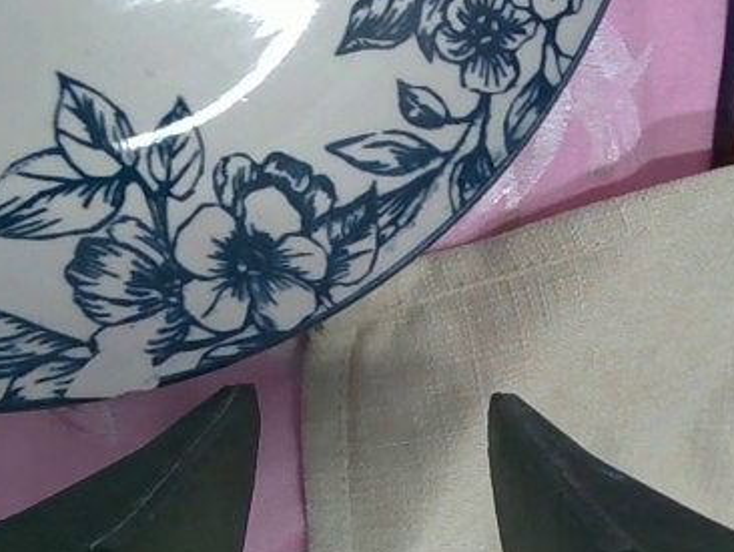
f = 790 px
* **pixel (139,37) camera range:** 13.2cm
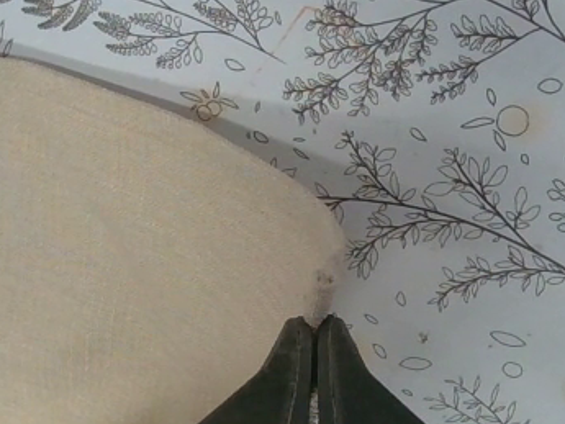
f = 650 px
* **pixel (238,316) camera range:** 22.6cm
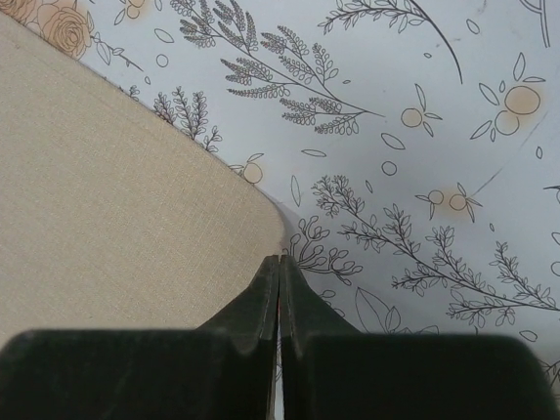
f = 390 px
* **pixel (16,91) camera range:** 20.2cm
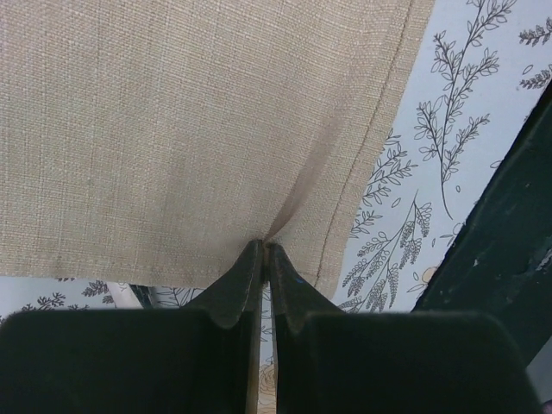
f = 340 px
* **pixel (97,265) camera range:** 13.7cm
